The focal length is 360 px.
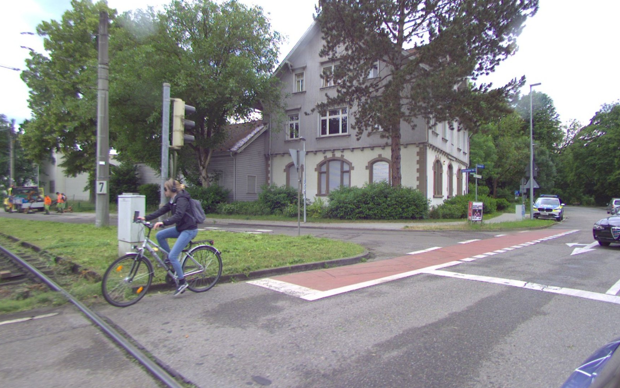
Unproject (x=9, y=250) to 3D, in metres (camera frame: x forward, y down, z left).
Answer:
(10.32, 1.60, 8.90)

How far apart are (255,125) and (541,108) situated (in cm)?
5699

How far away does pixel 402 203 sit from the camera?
20.1 m

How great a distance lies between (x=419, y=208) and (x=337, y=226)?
5.77m

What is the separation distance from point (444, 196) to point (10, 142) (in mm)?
47709

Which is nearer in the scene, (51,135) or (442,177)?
(442,177)

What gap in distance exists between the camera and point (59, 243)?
416 inches

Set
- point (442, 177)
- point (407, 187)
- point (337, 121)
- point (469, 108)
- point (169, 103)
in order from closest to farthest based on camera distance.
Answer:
point (169, 103) → point (469, 108) → point (407, 187) → point (442, 177) → point (337, 121)

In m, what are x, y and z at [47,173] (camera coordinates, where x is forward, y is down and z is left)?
(51.80, -2.96, 39.02)

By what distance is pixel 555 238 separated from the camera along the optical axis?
12.8 metres

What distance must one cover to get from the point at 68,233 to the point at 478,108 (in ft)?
62.4

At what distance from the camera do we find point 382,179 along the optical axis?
2118cm

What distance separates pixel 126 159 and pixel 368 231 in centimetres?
2123

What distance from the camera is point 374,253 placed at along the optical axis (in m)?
9.99

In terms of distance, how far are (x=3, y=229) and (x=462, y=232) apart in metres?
19.9

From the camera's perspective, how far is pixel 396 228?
16.5 meters

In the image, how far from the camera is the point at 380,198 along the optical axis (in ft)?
65.9

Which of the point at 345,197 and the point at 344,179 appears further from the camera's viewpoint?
the point at 344,179

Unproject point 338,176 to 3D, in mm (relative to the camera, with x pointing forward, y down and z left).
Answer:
(26425, -1218, -2124)

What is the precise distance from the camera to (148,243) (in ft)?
16.0

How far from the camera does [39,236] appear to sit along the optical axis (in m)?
12.4

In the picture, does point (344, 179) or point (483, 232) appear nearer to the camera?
point (483, 232)

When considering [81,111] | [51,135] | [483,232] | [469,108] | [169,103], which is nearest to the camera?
[169,103]
